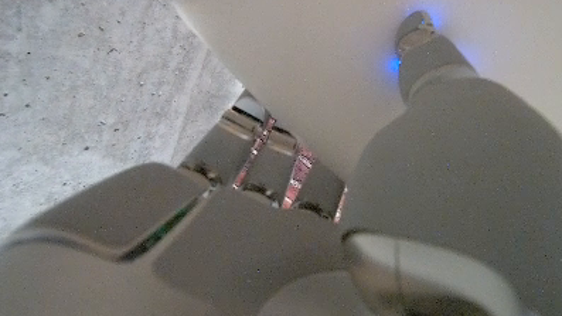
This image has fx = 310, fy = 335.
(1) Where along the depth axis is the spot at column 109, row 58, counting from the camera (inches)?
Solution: 22.2
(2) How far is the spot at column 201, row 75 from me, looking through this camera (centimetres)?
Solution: 77.1
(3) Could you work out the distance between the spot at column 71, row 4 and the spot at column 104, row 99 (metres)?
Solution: 0.164
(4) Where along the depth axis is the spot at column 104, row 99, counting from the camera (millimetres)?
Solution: 602
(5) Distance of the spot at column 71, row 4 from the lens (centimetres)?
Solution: 47.2
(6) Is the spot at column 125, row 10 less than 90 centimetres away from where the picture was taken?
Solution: yes
